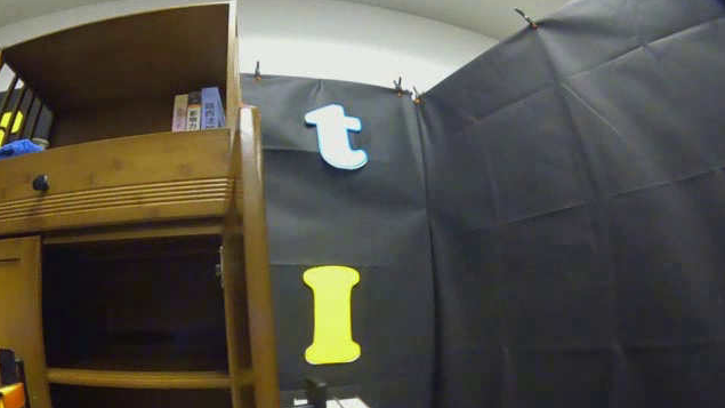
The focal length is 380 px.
Which is nearer to us in this shot, pixel (290, 134) or pixel (510, 173)? Pixel (510, 173)
Estimate depth: pixel (448, 143). 124.5 centimetres
In this image, which is closer: pixel (296, 1) or pixel (333, 278)? Pixel (333, 278)
Give me the range from the camera to pixel (420, 321). 109.4 centimetres
Quick one: depth of pixel (396, 278)? 111.7 centimetres
Say how far pixel (290, 134) is from pixel (396, 278). 62.7 centimetres
